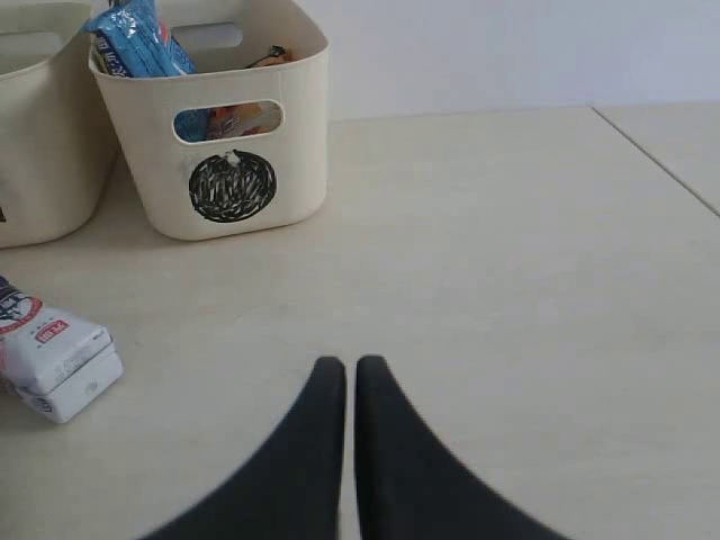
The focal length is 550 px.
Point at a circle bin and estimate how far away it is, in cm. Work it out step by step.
Pixel: (263, 180)
Endpoints: (113, 119), (326, 119)
Size in the image = 326 - 113 = 213 px
Real size ≈ 15.7 cm
Distance from the camera = focal length × real size / size in the image = 550 × 15.7 / 213 = 40.5 cm
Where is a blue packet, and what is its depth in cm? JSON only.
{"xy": [136, 45], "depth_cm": 41.9}
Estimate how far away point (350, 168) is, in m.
0.57
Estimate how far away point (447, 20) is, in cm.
60.7
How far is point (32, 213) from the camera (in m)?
0.44
